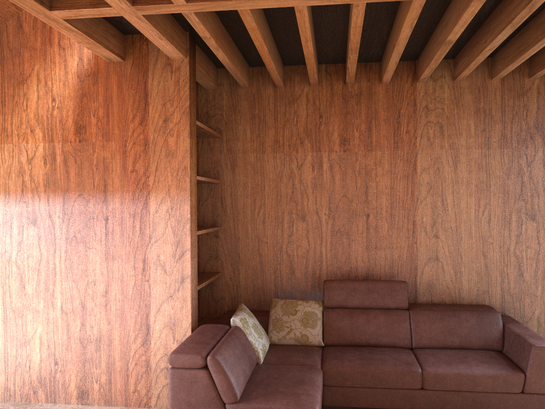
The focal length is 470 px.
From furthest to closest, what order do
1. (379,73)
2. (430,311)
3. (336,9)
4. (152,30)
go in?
(379,73) → (430,311) → (336,9) → (152,30)

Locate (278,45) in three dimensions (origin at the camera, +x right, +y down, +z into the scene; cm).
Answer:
(-1, -114, 333)

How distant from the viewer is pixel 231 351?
2678mm

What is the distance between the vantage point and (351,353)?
3.22m

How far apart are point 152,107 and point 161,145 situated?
259mm

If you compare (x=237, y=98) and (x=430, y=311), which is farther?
(x=237, y=98)

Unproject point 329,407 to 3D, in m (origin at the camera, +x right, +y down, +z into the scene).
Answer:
(0.32, 1.29, 3.05)

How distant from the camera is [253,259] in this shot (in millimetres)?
3883

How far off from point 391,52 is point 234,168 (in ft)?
5.07

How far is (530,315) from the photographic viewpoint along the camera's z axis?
3.64 meters

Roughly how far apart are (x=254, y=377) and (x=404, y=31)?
7.09ft

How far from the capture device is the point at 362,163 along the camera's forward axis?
3.77 metres

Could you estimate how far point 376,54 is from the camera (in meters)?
3.56

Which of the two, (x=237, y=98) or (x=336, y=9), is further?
(x=237, y=98)

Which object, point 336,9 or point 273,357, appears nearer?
point 336,9

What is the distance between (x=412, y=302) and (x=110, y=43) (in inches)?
113

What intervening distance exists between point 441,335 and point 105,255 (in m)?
2.39

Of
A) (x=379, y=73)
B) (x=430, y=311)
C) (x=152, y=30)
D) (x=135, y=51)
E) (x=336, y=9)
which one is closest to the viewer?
(x=152, y=30)

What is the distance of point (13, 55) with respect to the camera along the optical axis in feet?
10.5

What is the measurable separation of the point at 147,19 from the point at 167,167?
0.97 metres

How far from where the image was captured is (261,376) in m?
2.81

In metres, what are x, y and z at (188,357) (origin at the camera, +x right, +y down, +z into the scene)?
(-0.49, 0.79, 2.50)

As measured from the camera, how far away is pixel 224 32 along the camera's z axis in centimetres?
300
